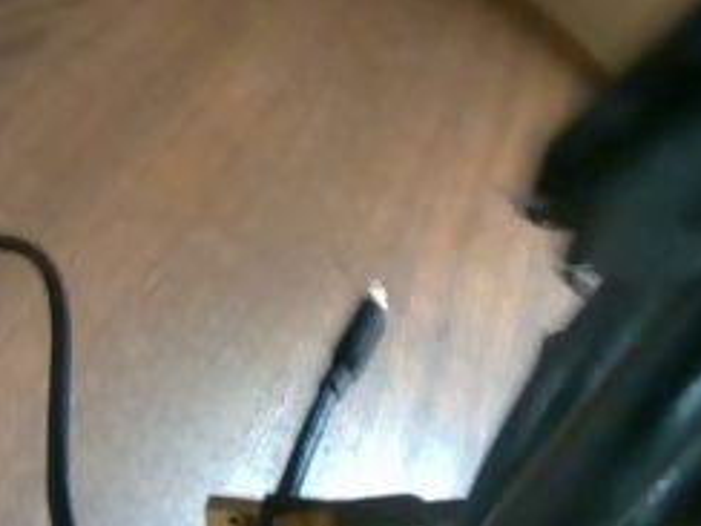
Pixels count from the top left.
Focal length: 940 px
So how far away from us is the surface at (303, 145) in this picture (inches)?

20.9

So how far away from us is the surface at (168, 150) in this picture (inches)?

18.5

So how far away from us is the surface at (173, 334) in this picture (inches)?

16.2

So how far away from us is the surface at (222, 380) in this picture (inches)?

16.2

So how far away from us is the surface at (297, 156) in this picture (inches)?

20.6

So how far away from us is the surface at (409, 260) in this picture (inches)?

20.8

Give an estimate of the distance between the surface at (297, 156) and the surface at (168, 150). Use inches.

3.1

Tell me how far it is between the surface at (93, 377) and the surface at (303, 145). Use inches.

8.0

